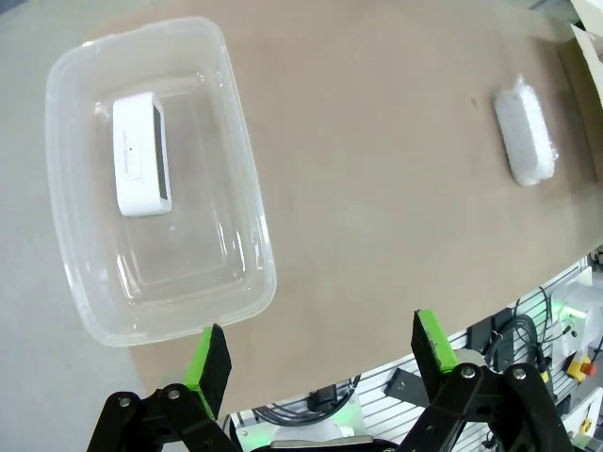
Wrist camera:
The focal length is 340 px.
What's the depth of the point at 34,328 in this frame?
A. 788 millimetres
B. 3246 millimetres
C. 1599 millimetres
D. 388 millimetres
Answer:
D. 388 millimetres
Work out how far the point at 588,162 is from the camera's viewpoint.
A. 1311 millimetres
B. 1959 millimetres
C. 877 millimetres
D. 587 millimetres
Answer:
D. 587 millimetres
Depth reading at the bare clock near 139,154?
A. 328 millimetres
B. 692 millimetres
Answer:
A. 328 millimetres
